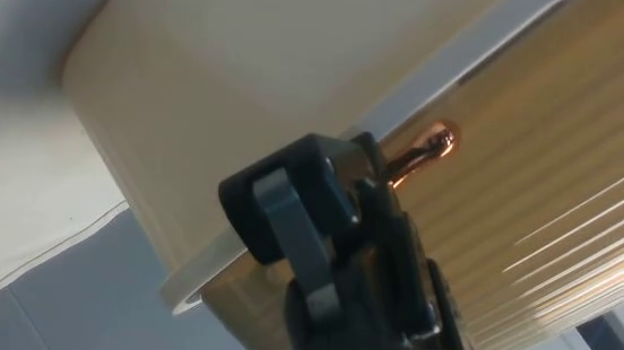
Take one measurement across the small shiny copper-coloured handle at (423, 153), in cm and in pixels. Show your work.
Physical size ≈ 1.1 cm
Opposite edges: (415, 139), (429, 163)
Size in the image = √((429 - 415)² + (163 - 139)²) = 28 px
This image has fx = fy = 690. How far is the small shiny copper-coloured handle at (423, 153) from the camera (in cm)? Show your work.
Depth = focal length · physical size / size in the image = 690 · 1.1 / 28 = 27.1 cm
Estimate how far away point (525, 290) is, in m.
0.30
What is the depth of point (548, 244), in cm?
27.8
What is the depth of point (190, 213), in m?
0.32
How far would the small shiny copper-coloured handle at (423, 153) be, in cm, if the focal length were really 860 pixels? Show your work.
Depth = focal length · physical size / size in the image = 860 · 1.1 / 28 = 33.8 cm
